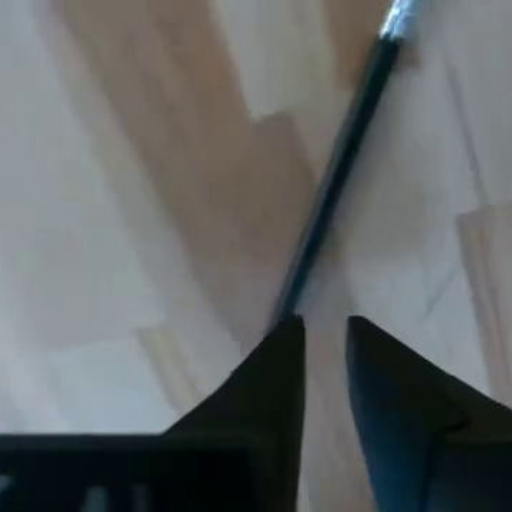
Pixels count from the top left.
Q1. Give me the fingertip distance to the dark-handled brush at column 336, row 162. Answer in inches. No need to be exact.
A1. About 2 inches from the dark-handled brush at column 336, row 162.

